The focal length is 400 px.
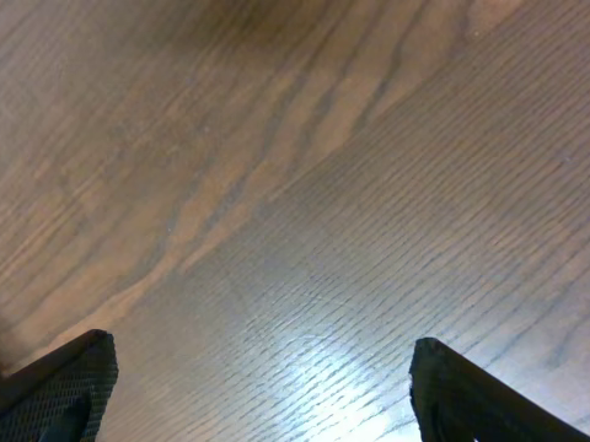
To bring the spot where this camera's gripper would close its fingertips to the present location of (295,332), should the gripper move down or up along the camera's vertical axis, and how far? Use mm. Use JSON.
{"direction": "down", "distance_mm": 37}

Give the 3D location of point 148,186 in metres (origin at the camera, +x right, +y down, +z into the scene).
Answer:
(-0.097, -0.023, 0.254)

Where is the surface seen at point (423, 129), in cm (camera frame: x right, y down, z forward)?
(7.3, -5.2, 23.5)

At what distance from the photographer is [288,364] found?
260 millimetres

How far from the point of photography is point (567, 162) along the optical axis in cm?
23.0

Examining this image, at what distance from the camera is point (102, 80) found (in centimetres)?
24.9

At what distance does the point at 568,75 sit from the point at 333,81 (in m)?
0.124

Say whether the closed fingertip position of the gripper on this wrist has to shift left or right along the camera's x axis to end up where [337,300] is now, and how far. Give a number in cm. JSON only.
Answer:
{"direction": "right", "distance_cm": 3.4}

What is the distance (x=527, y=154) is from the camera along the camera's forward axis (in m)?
0.232

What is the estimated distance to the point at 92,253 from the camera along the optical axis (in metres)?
0.264

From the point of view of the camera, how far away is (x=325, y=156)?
0.242 metres

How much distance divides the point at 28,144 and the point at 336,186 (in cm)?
21.1

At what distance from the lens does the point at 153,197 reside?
0.837 ft

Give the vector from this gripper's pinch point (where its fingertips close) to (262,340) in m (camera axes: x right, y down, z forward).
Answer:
(-0.013, 0.044, 0.166)

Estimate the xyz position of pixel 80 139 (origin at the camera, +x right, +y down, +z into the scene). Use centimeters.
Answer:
(-14.4, -5.5, 25.5)

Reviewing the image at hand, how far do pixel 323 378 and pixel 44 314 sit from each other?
20.3 cm

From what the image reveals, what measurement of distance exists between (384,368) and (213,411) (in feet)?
0.391

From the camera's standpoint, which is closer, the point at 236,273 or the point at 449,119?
the point at 449,119

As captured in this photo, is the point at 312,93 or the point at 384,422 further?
the point at 384,422

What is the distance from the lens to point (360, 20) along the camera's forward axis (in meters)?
0.230

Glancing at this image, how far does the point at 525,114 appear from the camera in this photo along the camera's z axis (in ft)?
0.751

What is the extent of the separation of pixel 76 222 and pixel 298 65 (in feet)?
0.592

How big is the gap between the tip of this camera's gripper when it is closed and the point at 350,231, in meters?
0.160

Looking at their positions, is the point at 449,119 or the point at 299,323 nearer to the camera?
the point at 449,119

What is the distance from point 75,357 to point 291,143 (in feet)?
0.621
